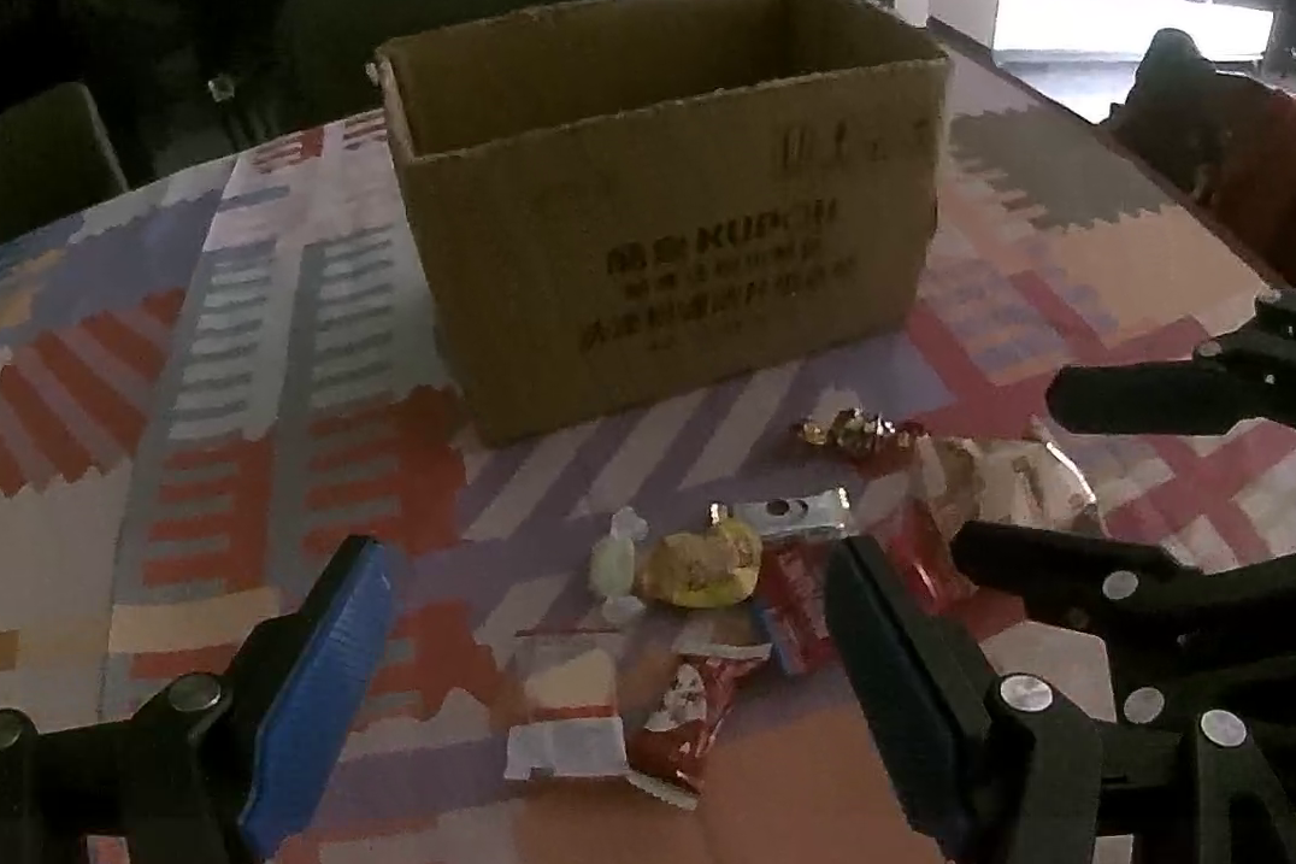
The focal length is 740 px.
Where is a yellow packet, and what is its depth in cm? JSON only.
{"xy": [705, 565], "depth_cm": 26.9}
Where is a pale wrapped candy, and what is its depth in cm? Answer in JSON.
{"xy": [620, 559], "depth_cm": 28.2}
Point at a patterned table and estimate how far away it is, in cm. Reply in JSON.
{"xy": [17, 501], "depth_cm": 33.9}
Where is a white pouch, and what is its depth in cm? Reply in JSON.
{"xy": [569, 713], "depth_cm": 23.5}
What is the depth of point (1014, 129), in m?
0.531
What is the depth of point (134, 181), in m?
1.431
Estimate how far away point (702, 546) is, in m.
0.274
